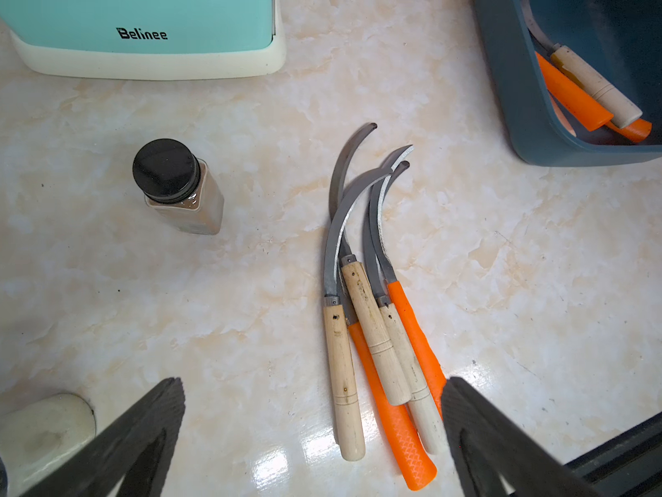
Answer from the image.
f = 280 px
The forward distance from the fingertips along the approach axis to the topmost wooden handle at (x=375, y=336) is 13.1 centimeters.
Depth-wise, along the approach, the spice bottle at (x=176, y=185) lies in front of the fingers by 12.5 centimeters.
The left/right gap between the gripper fingers and the spice bottle at (x=176, y=185) measures 9.2 centimeters to the left.
